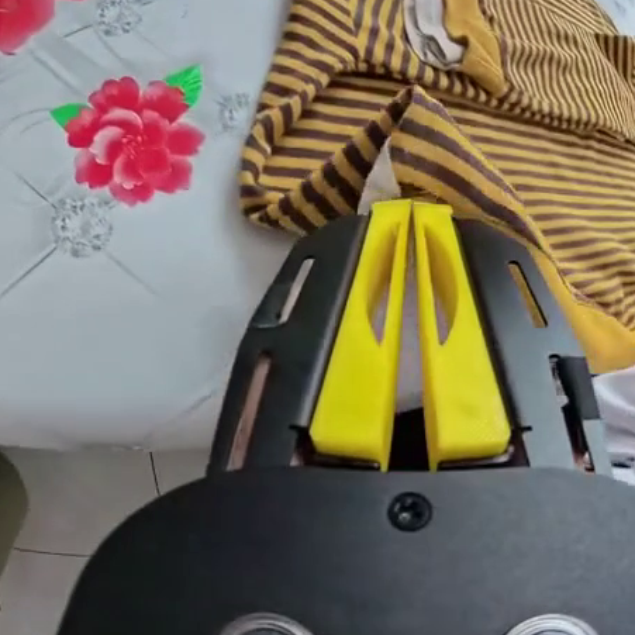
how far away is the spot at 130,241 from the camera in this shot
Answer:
around 217 mm
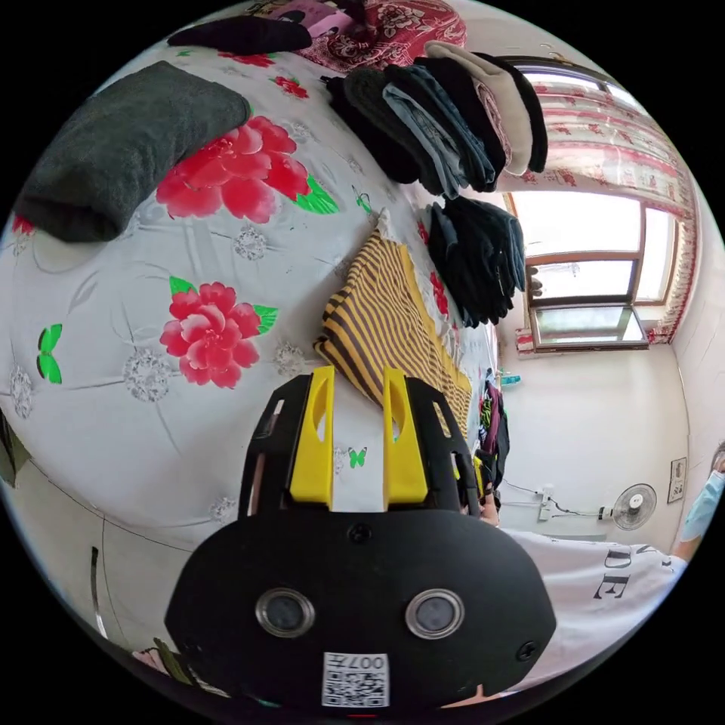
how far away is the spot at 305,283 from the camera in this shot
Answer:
around 213 mm
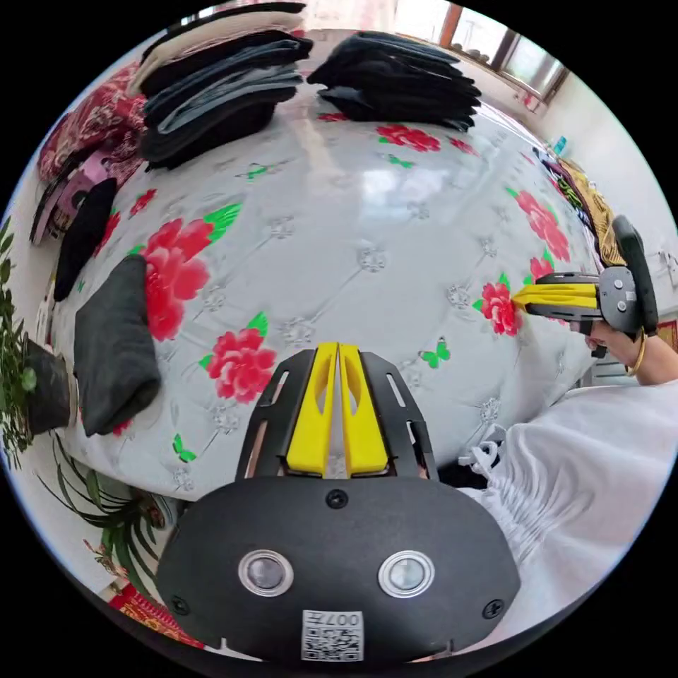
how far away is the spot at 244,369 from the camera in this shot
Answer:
around 201 mm
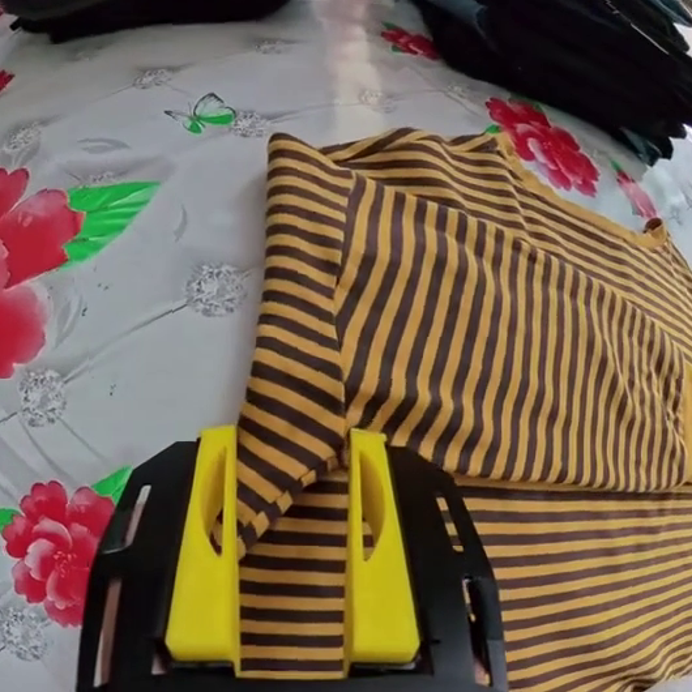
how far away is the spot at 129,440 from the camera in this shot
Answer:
around 171 mm
